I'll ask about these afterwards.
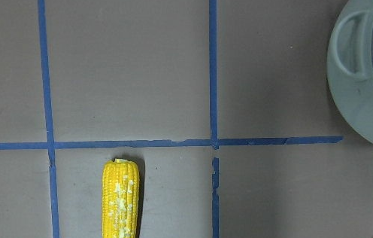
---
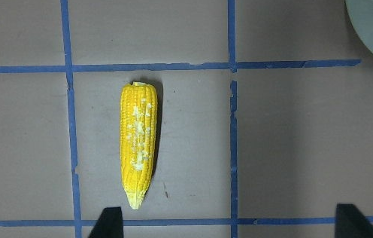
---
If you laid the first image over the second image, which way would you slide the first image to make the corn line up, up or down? up
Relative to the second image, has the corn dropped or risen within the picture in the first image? dropped
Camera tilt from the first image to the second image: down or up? down
